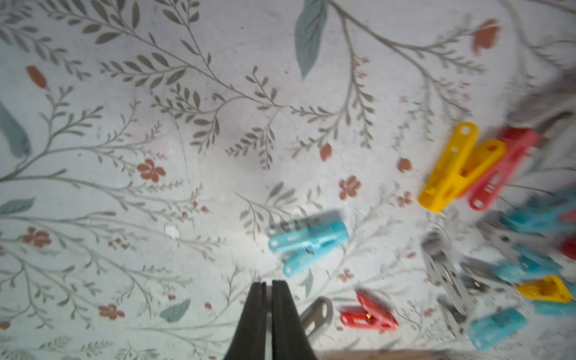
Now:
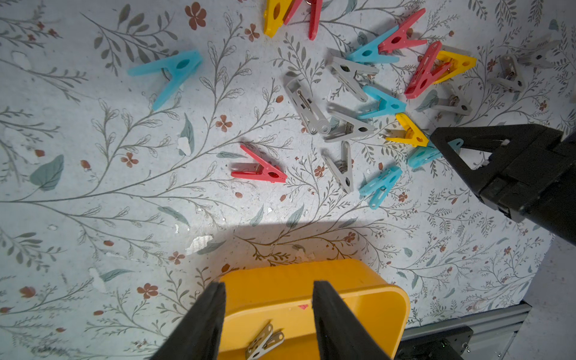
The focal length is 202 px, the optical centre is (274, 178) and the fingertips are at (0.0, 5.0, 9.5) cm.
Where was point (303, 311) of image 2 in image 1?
out of view
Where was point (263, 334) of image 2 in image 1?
out of view
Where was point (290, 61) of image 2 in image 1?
[437, 222]
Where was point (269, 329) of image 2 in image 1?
out of view
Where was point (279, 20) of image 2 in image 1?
[449, 198]
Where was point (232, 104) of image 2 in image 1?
[359, 260]
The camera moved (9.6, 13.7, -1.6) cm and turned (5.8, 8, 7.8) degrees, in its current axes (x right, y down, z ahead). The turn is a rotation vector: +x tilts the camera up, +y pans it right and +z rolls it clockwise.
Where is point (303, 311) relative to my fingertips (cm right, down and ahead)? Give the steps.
Same point in image 1: out of view, so can't triangulate
Depth ≈ 27.3 cm
Right of the camera ≈ 4.0 cm
Down from the camera ≈ 16.9 cm
From the fingertips = (right, down, depth) − fingertips = (4.0, 16.9, 27.3) − (0.0, 5.0, 9.5) = (4.0, 11.9, 17.8) cm
Would closing now pinch that exact spot? no
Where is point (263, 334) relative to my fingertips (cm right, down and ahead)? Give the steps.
Same point in image 1: out of view, so can't triangulate
Depth ≈ 25.9 cm
Right of the camera ≈ -1.3 cm
Down from the camera ≈ 18.8 cm
From the fingertips = (right, down, depth) − fingertips = (-1.3, 18.8, 25.9) − (0.0, 5.0, 9.5) = (-1.3, 13.8, 16.4) cm
Would closing now pinch that exact spot? no
